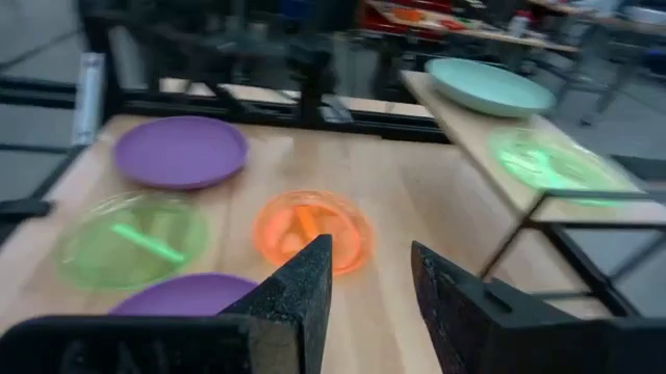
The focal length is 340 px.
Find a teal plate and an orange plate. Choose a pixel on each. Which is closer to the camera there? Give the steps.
Teal plate: at (493, 89), depth ~ 53.6 cm
Orange plate: at (302, 214), depth ~ 46.9 cm
Comparison: 46.9 < 53.6
Closer: orange plate
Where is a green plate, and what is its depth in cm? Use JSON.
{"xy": [132, 242], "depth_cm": 38.6}
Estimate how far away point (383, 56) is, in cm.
299.9
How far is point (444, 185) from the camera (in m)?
0.590
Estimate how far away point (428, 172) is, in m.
0.616
